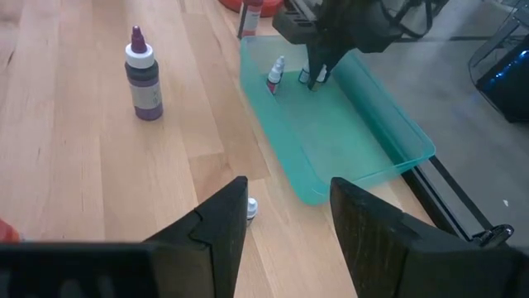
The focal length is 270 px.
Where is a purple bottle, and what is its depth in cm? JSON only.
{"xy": [140, 64], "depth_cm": 28.2}
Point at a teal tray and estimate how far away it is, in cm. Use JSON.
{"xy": [340, 132], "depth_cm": 41.6}
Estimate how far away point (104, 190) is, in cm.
28.4
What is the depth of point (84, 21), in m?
0.431
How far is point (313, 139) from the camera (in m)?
0.395
